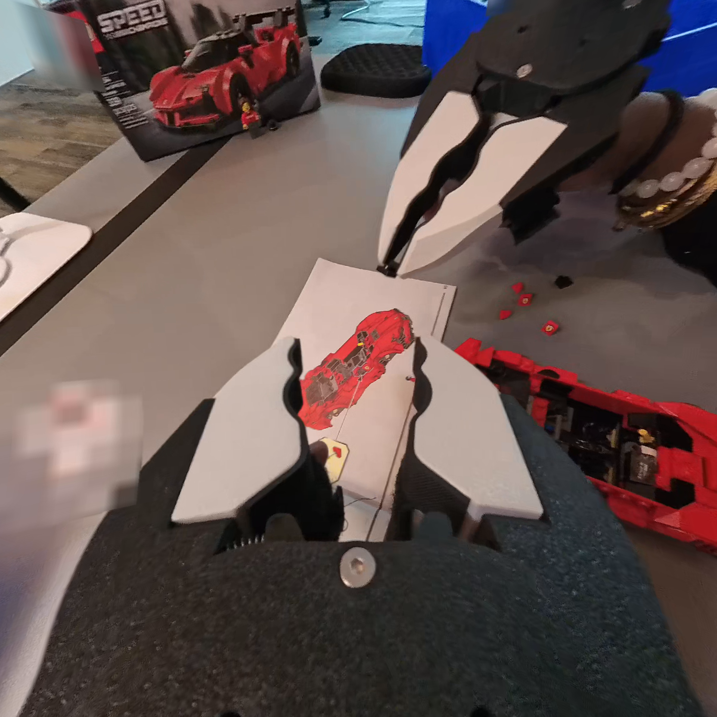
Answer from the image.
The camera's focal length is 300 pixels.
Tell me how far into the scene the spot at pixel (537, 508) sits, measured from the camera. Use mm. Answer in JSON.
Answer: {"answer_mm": 62}
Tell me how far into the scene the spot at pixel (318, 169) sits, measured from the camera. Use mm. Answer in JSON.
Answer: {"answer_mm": 358}
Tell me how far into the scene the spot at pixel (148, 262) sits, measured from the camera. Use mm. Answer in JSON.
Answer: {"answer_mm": 308}
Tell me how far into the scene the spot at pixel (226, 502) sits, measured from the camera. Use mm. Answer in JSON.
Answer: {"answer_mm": 64}
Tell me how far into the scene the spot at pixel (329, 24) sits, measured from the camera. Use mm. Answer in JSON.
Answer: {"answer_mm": 2656}
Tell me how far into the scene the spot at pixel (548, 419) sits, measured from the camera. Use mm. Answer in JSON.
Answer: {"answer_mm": 178}
